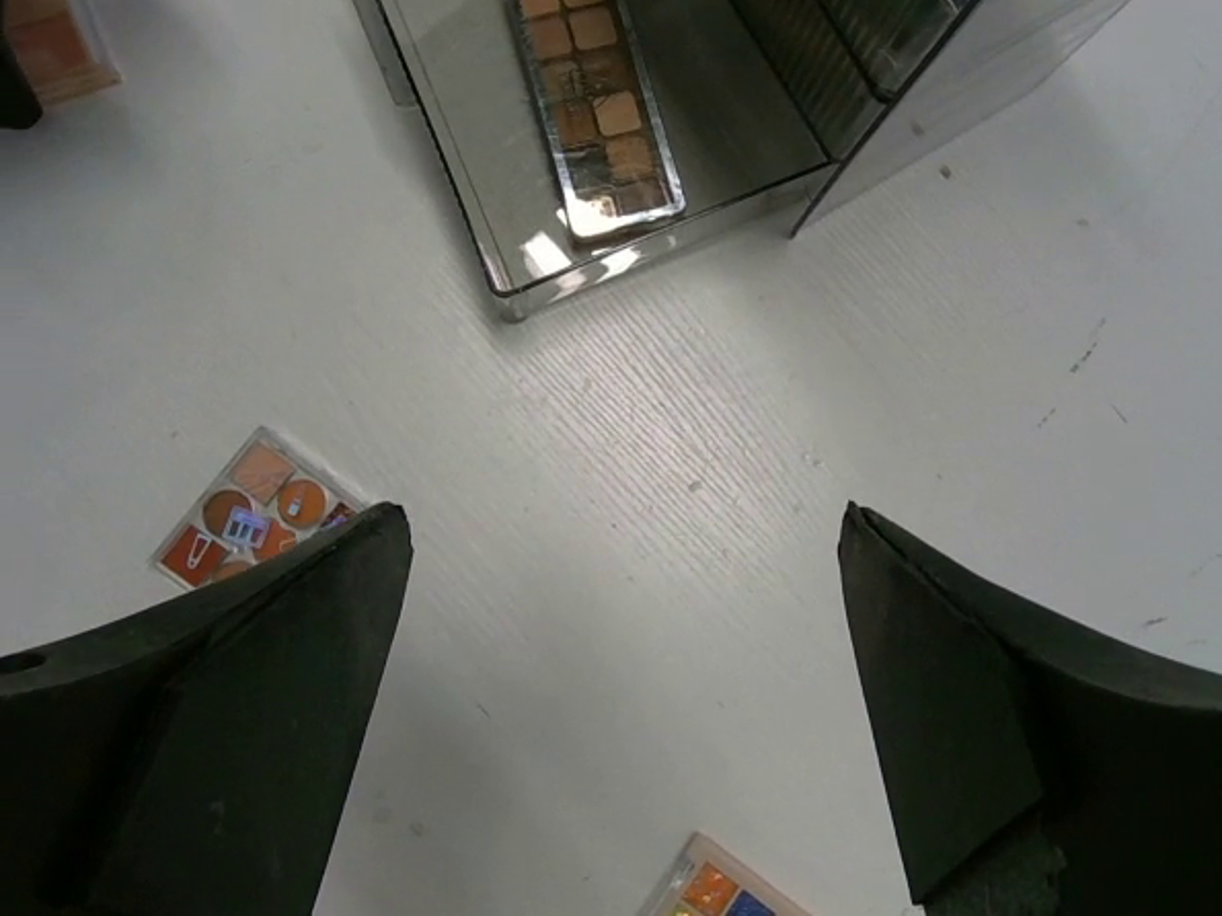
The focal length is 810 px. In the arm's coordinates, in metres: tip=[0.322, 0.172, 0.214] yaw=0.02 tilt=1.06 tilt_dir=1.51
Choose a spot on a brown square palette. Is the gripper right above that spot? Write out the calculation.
Brown square palette: at (613, 165)
Where the gripper would land: (581, 551)
Gap right in the image ≈ 0.009 m
Gap up in the image ≈ 0.169 m
Image right, in the arm's axes = (cos(yaw), sin(yaw)) = (cos(0.02), sin(0.02)) = (1.000, 0.020)
Image up, in the arm's axes = (-sin(yaw), cos(yaw)) = (-0.020, 1.000)
Move = gap right · image right + gap up · image up = 0.009 · (1.000, 0.020) + 0.169 · (-0.020, 1.000) = (0.006, 0.169) m
Target = tip + move = (0.322, 0.172) + (0.006, 0.169) = (0.328, 0.341) m
Distance to move = √(0.006² + 0.169²) = 0.169 m
Lined up (within 0.02 m)? 0.169 ≥ 0.02, so no
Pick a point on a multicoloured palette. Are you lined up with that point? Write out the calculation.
Multicoloured palette: at (272, 500)
Where the gripper would land: (581, 551)
Gap right in the image ≈ -0.129 m
Gap up in the image ≈ 0.020 m
Image right, in the arm's axes = (cos(yaw), sin(yaw)) = (cos(0.02), sin(0.02)) = (1.000, 0.020)
Image up, in the arm's axes = (-sin(yaw), cos(yaw)) = (-0.020, 1.000)
Move = gap right · image right + gap up · image up = -0.129 · (1.000, 0.020) + 0.020 · (-0.020, 1.000) = (-0.129, 0.017) m
Target = tip + move = (0.322, 0.172) + (-0.129, 0.017) = (0.193, 0.189) m
Distance to move = √((-0.129)² + 0.017²) = 0.130 m
Lined up (within 0.02 m)? 0.130 ≥ 0.02, so no
